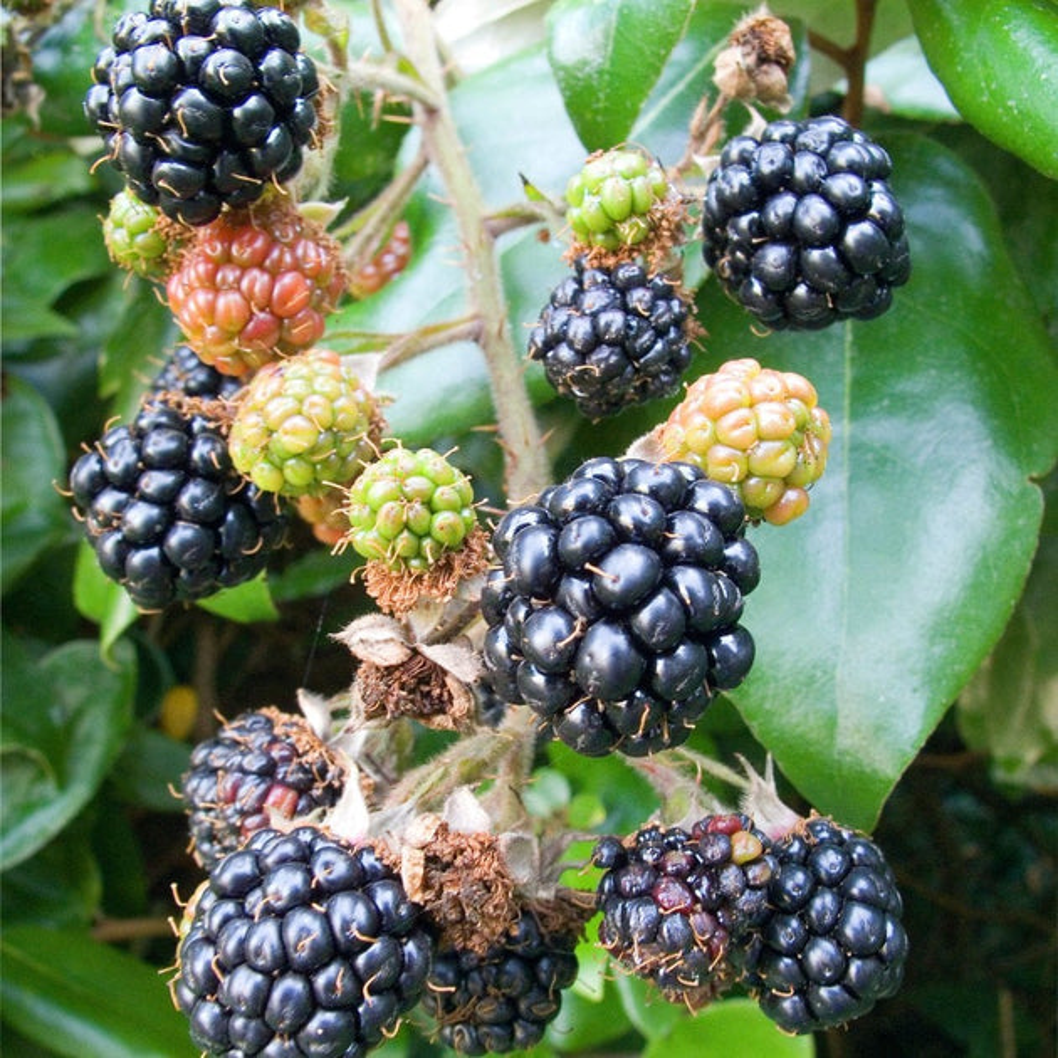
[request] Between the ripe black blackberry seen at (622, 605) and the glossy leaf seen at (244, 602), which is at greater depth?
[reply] The glossy leaf, it's more distant.
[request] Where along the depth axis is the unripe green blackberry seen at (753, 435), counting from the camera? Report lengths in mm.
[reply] Maybe 141 mm.
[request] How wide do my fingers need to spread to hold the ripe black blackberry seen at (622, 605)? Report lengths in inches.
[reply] 0.8 in or so.
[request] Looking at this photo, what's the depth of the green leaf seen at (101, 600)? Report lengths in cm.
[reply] It's about 19.9 cm away.
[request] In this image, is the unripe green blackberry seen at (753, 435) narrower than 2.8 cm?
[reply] Yes.
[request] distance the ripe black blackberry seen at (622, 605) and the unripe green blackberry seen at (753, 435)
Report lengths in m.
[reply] Close to 0.021 m.
